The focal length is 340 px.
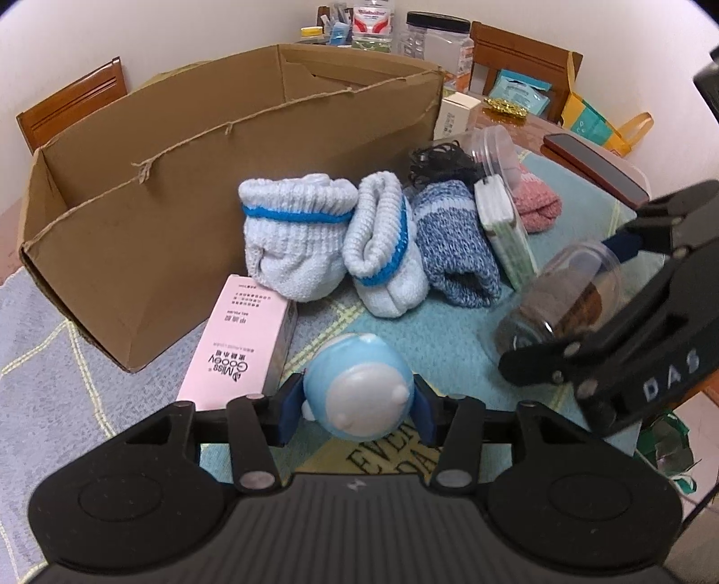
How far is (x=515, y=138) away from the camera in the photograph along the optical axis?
1.222 feet

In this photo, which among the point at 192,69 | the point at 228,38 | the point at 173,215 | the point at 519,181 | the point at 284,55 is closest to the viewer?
the point at 173,215

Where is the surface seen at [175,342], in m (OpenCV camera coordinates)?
(-0.108, 0.025, 0.179)

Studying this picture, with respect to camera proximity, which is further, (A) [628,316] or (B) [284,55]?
(B) [284,55]

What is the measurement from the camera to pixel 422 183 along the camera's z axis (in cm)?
23.2

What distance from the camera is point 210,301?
183 millimetres

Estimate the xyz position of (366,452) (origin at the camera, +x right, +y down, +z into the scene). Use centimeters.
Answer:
(0.5, 7.0, 14.6)

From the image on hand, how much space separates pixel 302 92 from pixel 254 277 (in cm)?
28.6

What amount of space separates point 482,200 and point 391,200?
6.2 cm

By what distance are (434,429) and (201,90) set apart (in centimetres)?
36.2

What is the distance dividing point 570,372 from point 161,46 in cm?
134.3

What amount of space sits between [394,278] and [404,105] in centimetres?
12.5

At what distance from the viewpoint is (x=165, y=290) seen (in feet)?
0.497

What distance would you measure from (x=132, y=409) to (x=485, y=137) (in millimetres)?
274

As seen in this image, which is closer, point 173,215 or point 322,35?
point 173,215

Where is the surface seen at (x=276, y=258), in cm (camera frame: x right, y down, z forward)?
(-3.6, -2.0, 15.0)

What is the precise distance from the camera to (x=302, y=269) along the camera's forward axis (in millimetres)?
153

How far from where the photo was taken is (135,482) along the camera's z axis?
0.161 feet

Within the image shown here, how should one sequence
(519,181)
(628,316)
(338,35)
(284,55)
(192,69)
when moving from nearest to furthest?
(628,316), (519,181), (192,69), (284,55), (338,35)

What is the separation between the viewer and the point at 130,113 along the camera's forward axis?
0.229 metres

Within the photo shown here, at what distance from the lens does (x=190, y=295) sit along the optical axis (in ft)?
0.550

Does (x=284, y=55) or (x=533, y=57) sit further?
(x=533, y=57)

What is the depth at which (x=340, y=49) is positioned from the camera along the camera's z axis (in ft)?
0.835
